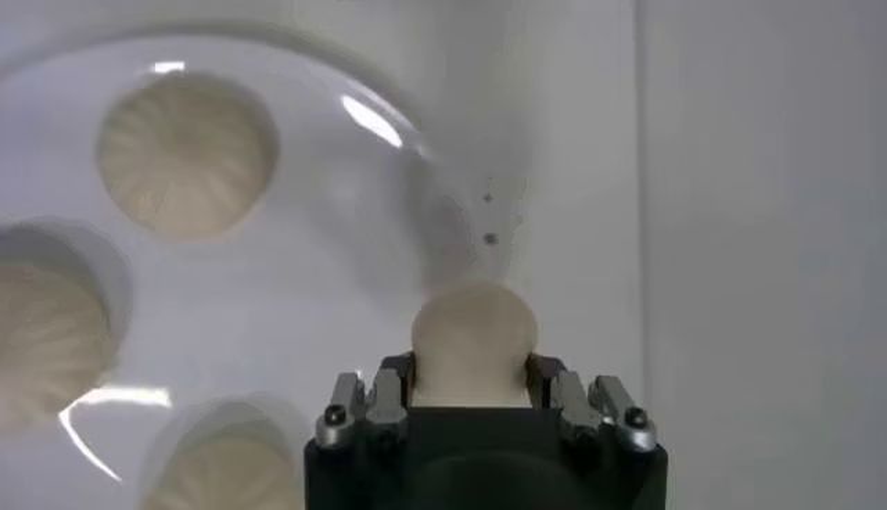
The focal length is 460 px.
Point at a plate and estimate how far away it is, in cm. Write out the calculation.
Pixel: (257, 311)
Edges: (92, 271), (482, 271)
Apparent size = 482 − 92 = 390 px
Physical size ≈ 25.5 cm
Depth = focal length × physical size ÷ apparent size = 460 × 25.5 ÷ 390 = 30.1 cm
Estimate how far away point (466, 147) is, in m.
0.36
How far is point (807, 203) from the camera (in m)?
0.51
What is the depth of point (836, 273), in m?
0.52
